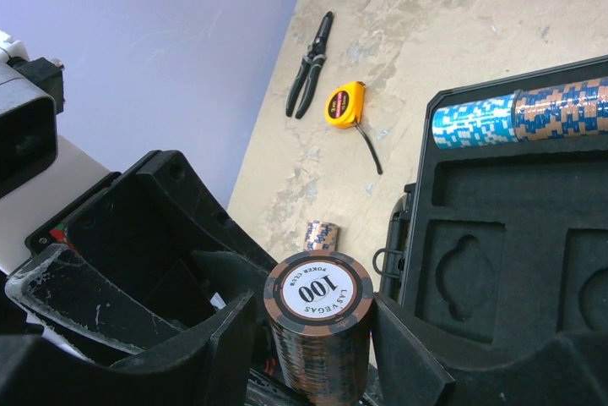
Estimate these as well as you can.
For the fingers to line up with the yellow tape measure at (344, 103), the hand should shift 4 centimetres to the right.
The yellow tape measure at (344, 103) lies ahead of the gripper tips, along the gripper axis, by 37 centimetres.
